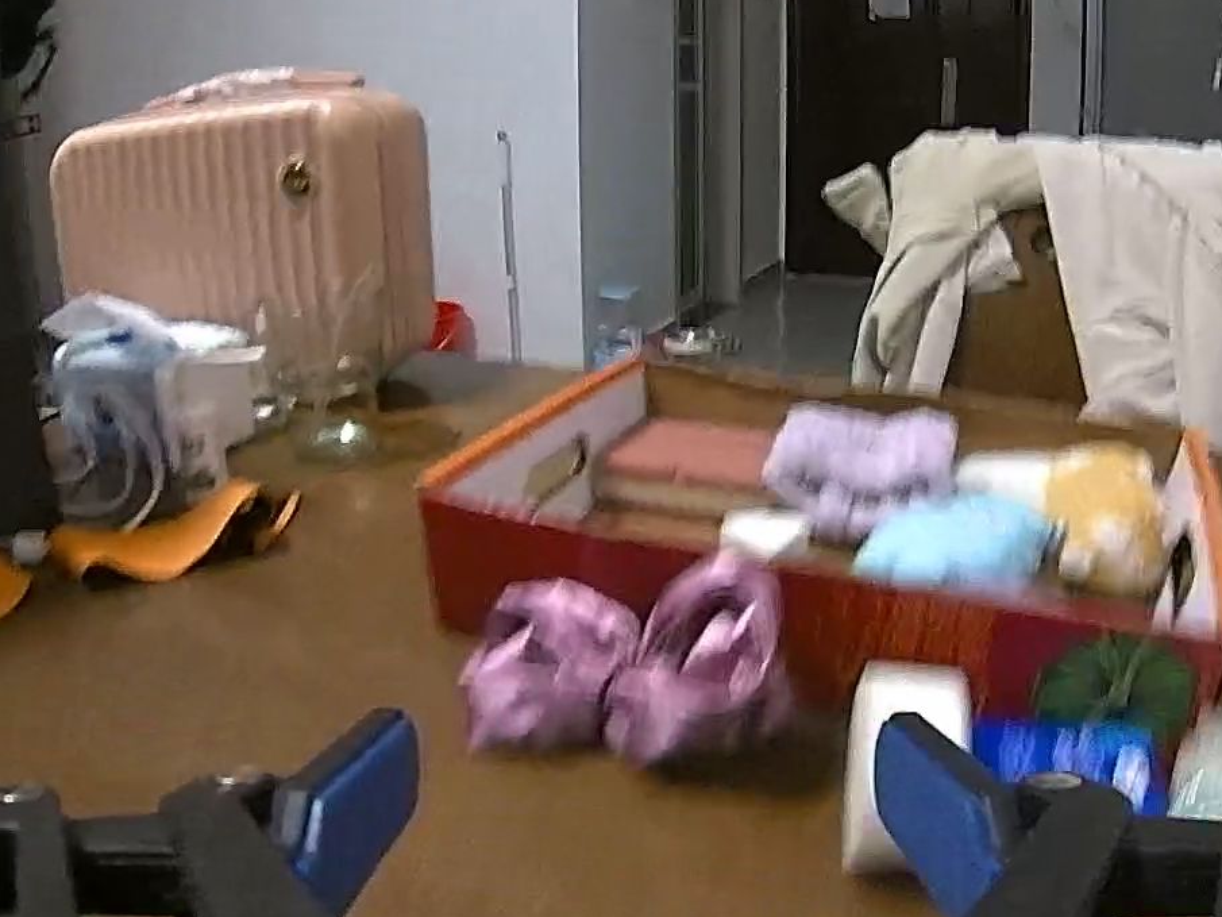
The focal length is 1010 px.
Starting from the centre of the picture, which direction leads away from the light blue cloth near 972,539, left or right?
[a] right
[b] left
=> [b] left
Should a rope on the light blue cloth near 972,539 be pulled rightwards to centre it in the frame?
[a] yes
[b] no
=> [b] no
